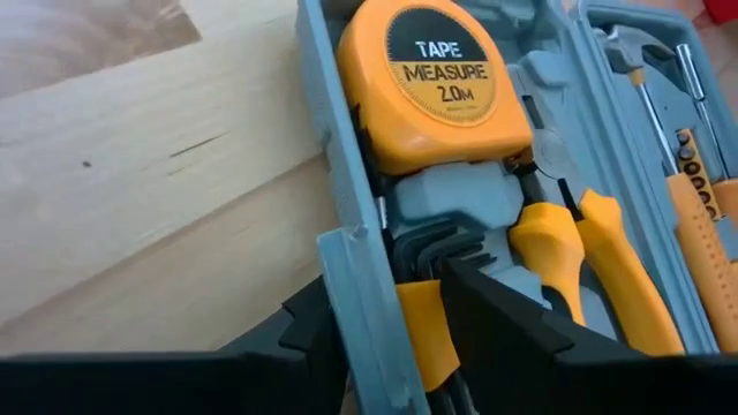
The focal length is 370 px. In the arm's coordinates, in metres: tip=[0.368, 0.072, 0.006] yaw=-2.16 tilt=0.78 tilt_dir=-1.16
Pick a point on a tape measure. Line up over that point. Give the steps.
Tape measure: pixel (438, 85)
Where the gripper would land: (406, 275)
Offset right in the image ≈ -0.005 m (measured in the arm's xy plane; from this camera angle, the point appears right of the landing spot)
Offset up in the image ≈ 0.047 m
Image right, in the arm's axes = (cos(yaw), sin(yaw)) = (cos(-2.16), sin(-2.16)) = (-0.556, -0.831)
Image up, in the arm's axes = (-sin(yaw), cos(yaw)) = (0.831, -0.556)
Move = offset right × image right + offset up × image up = -0.005 × (-0.556, -0.831) + 0.047 × (0.831, -0.556) = (0.042, -0.022) m
Target = tip + move = (0.368, 0.072) + (0.042, -0.022) = (0.410, 0.050) m
Length of the move = √(0.042² + (-0.022)²) = 0.047 m
Lined up before moving (within 0.02 m)? 0.047 ≥ 0.02, so no
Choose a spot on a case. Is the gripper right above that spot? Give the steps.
Case: pixel (345, 277)
Where the gripper would land: (406, 275)
Offset right in the image ≈ -0.027 m
Offset up in the image ≈ -0.003 m
Image right, in the arm's axes = (cos(yaw), sin(yaw)) = (cos(-2.16), sin(-2.16)) = (-0.556, -0.831)
Image up, in the arm's axes = (-sin(yaw), cos(yaw)) = (0.831, -0.556)
Move = offset right × image right + offset up × image up = -0.027 × (-0.556, -0.831) + (-0.003) × (0.831, -0.556) = (0.013, 0.024) m
Target = tip + move = (0.368, 0.072) + (0.013, 0.024) = (0.381, 0.096) m
Length of the move = √(0.013² + 0.024²) = 0.027 m
Lined up (within 0.02 m)? 0.027 ≥ 0.02, so no
